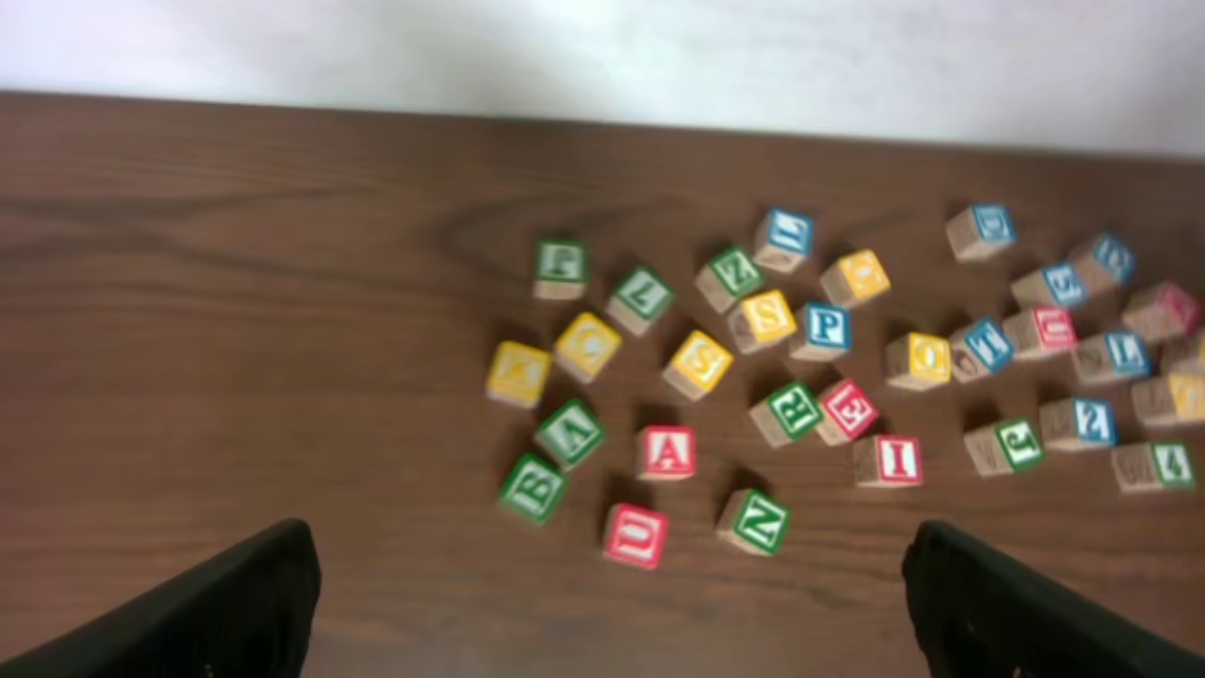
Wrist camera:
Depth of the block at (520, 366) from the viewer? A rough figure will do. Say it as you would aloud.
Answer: thirty-seven centimetres
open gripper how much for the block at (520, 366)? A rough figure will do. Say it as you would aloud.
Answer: three centimetres
